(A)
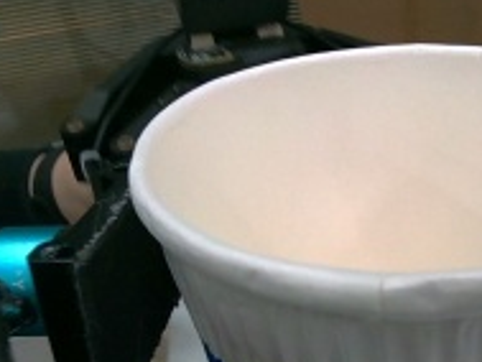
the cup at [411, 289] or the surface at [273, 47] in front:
cup at [411, 289]
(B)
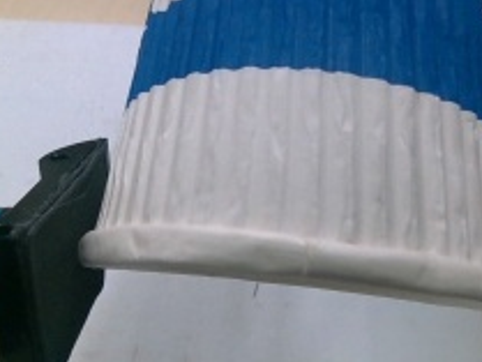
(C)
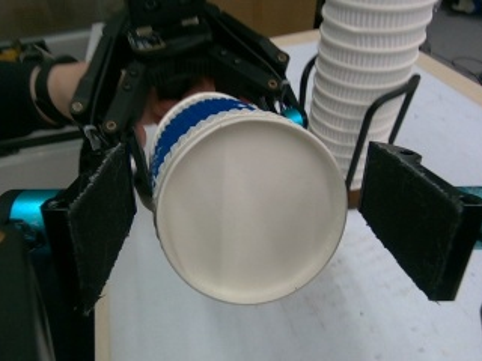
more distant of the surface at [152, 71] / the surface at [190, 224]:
surface at [152, 71]
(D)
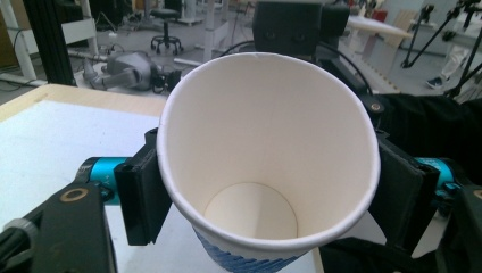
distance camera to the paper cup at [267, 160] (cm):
14.3
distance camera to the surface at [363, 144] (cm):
8.2
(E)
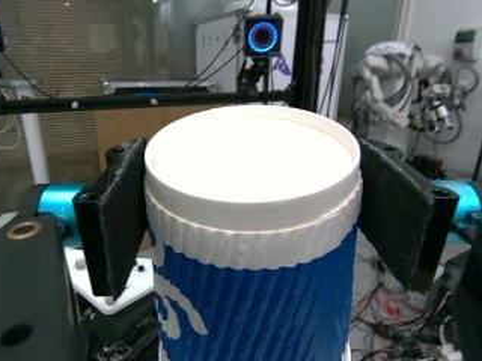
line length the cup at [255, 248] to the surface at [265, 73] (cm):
125.0
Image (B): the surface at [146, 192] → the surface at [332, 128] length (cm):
2.9
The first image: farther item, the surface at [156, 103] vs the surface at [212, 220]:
surface at [156, 103]
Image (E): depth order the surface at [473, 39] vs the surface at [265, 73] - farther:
surface at [473, 39]
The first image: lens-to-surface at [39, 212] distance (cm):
32.9
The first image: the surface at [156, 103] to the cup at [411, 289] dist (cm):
17.2
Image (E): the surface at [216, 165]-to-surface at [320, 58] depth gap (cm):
120.6
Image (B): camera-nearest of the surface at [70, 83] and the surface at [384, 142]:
surface at [384, 142]
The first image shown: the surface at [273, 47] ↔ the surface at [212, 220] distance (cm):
14.3
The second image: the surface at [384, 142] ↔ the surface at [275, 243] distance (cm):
2.1
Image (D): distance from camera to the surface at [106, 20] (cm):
315.5
